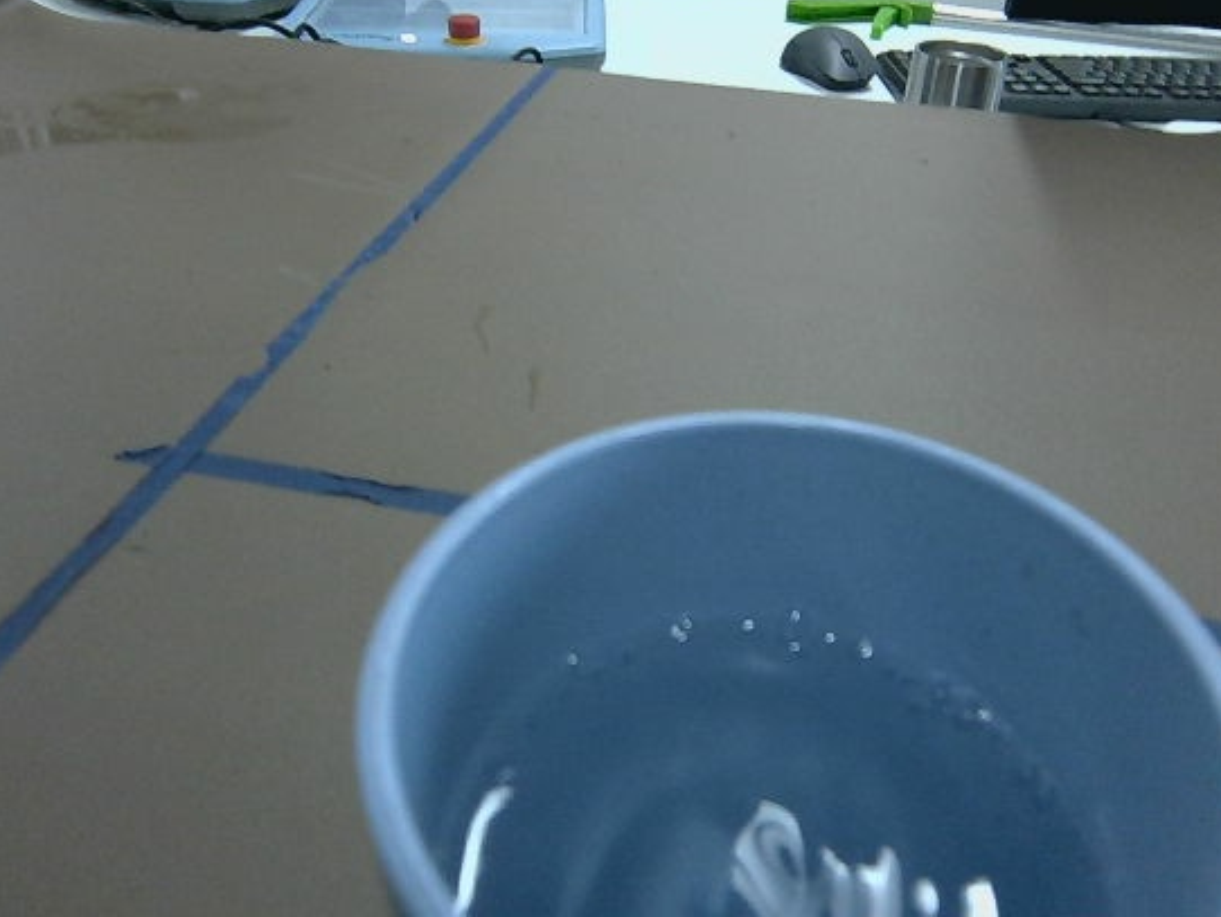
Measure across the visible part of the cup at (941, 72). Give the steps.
Real size: about 5.6 cm
Endpoints: (909, 69), (1001, 79)
Apparent size = sqrt((1001 - 909)^2 + (79 - 69)^2) = 93 px
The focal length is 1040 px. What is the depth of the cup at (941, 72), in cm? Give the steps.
Depth = focal length * real size / apparent size = 1040 * 5.6 / 93 = 62.6 cm
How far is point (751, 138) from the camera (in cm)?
55.9
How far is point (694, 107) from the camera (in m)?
0.597
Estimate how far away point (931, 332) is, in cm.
39.5
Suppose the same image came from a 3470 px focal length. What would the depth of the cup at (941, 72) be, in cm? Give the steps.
Depth = focal length * real size / apparent size = 3470 * 5.6 / 93 = 208.9 cm
